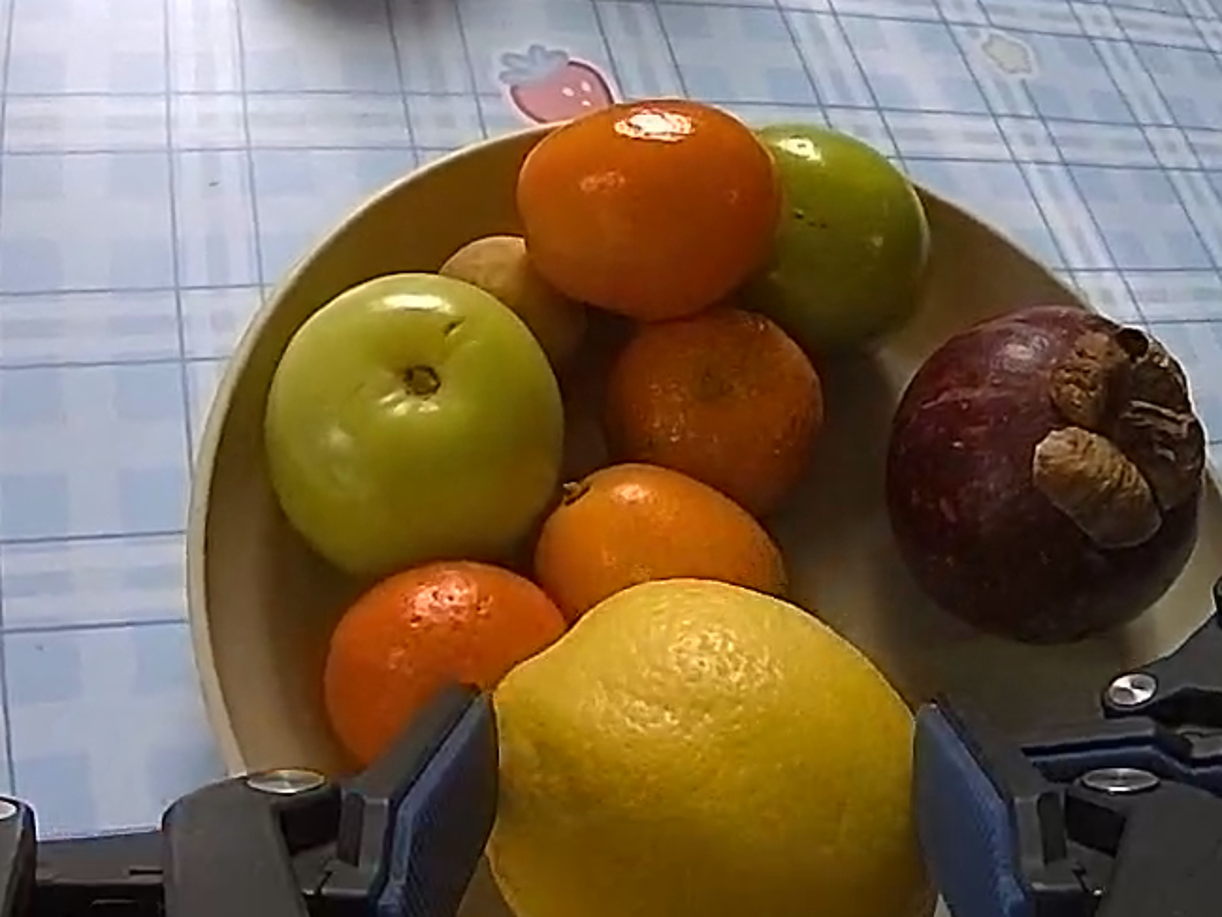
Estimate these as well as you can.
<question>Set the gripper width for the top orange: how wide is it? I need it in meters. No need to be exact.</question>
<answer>0.04 metres.</answer>
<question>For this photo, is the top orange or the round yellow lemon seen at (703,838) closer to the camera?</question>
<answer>The round yellow lemon.</answer>
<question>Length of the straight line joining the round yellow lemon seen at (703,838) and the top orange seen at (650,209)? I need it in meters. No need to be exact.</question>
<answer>0.12 metres.</answer>
